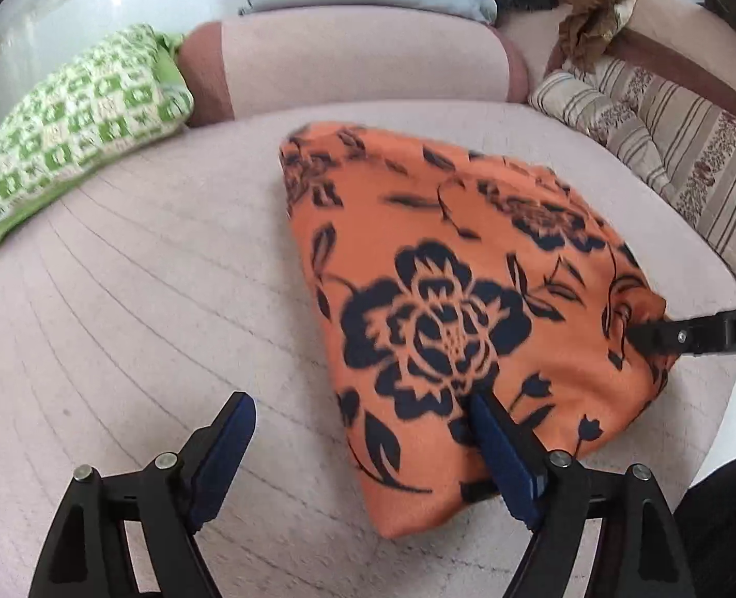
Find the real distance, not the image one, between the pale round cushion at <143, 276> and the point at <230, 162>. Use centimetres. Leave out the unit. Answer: 19.1
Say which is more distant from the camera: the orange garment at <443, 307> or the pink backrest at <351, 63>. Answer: pink backrest
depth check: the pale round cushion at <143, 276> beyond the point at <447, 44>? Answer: No.
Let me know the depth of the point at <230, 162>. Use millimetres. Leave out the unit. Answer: 335
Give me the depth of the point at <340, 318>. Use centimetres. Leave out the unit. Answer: 13.0
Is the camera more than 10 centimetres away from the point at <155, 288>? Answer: Yes.
